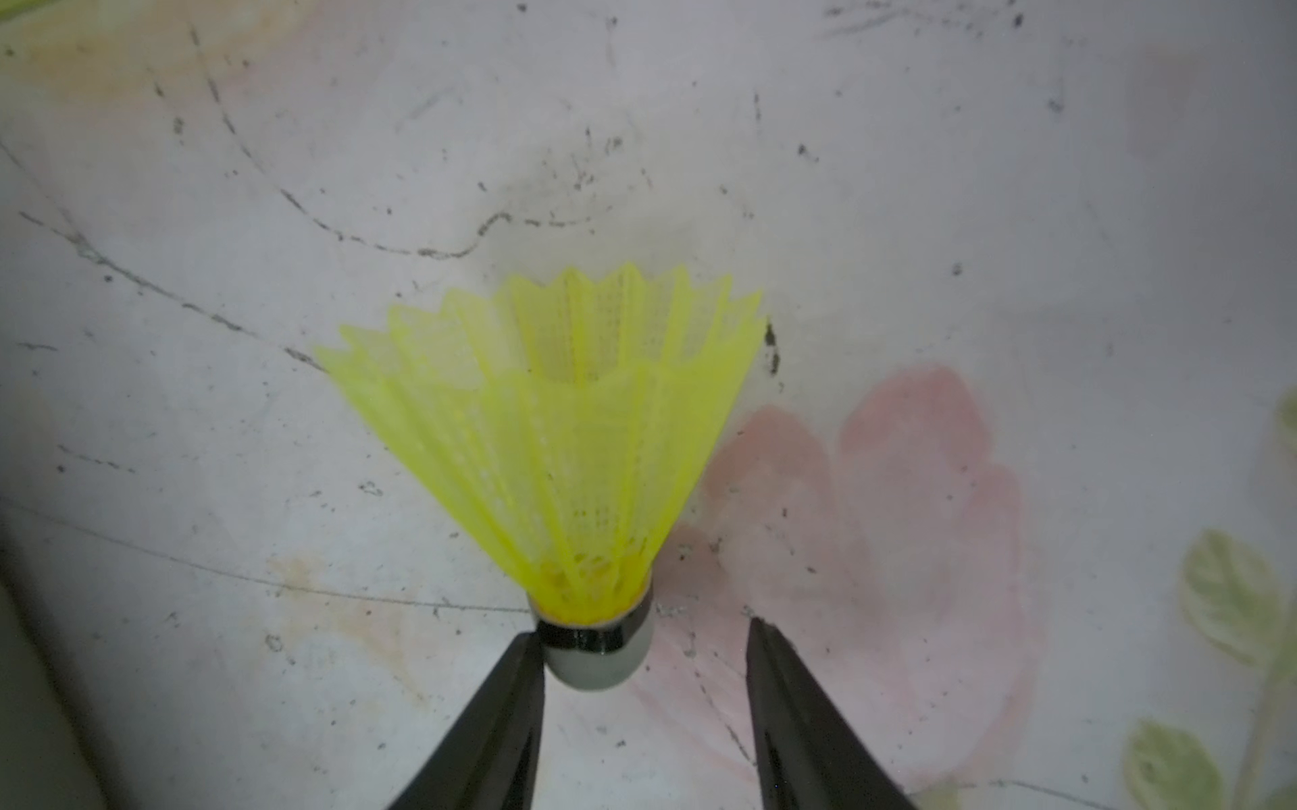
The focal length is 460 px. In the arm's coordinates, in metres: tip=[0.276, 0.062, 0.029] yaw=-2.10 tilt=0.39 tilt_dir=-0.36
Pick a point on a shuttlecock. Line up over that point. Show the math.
Shuttlecock: pixel (637, 349)
Spot straight below the gripper: (644, 655)
Gap right in the image ≈ -0.003 m
Gap up in the image ≈ 0.059 m
Image right, in the arm's axes = (cos(yaw), sin(yaw)) = (cos(-2.10), sin(-2.10)) = (-0.505, -0.863)
Image up, in the arm's axes = (-sin(yaw), cos(yaw)) = (0.863, -0.505)
Move = gap right · image right + gap up · image up = -0.003 · (-0.505, -0.863) + 0.059 · (0.863, -0.505) = (0.052, -0.027) m
Goal = tip + move = (0.276, 0.062) + (0.052, -0.027) = (0.328, 0.035) m
Length of the move = √(0.052² + (-0.027)²) = 0.059 m
Lined up already (within 0.02 m)? 0.059 ≥ 0.02, so no
